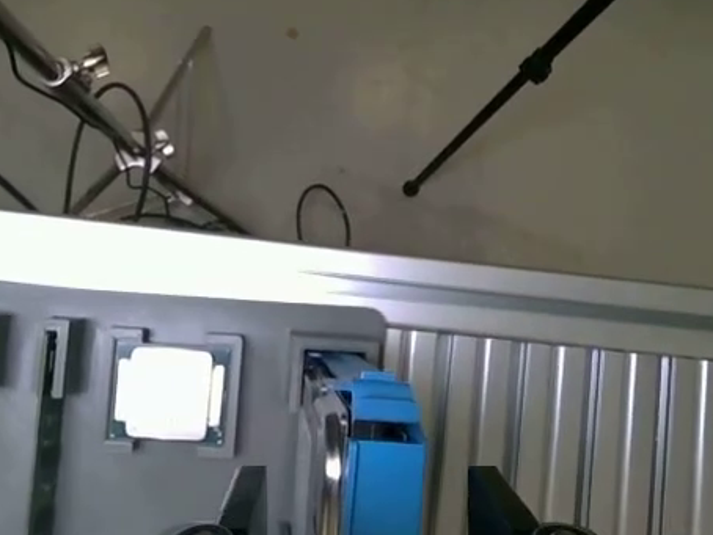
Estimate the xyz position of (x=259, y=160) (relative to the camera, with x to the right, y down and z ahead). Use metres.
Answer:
(-0.182, -0.202, 1.153)

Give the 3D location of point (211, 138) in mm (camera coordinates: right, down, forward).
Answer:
(-273, -242, 1141)

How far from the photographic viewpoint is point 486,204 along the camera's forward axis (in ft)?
3.993

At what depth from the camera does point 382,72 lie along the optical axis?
3.951 ft

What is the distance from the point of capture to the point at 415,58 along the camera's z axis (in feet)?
3.992

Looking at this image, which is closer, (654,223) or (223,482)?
(223,482)

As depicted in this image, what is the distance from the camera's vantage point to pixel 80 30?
3.691 feet

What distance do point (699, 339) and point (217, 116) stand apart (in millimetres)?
976

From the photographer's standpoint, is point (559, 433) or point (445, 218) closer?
point (559, 433)

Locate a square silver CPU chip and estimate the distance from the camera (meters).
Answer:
(168,396), 0.285 meters

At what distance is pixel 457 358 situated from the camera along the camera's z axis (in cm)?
32.5

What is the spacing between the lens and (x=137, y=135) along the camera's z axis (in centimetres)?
75.9

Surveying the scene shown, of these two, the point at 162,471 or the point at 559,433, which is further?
the point at 559,433

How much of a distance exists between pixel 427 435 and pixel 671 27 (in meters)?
1.298

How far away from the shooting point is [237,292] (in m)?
0.311

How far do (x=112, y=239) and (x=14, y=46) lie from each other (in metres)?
0.194

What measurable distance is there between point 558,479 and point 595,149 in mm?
1060

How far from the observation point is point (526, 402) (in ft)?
1.077
